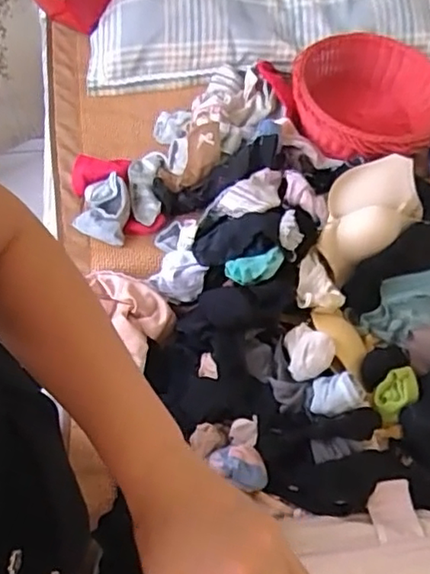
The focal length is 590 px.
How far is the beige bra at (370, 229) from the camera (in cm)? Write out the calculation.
Edges: (317, 249), (414, 167)
True span: about 20.6 cm
Span in pixels = sqrt((414 - 317)^2 + (249 - 167)^2) = 127 px
Depth = focal length * true span / span in pixels = 590 * 20.6 / 127 = 95.7 cm
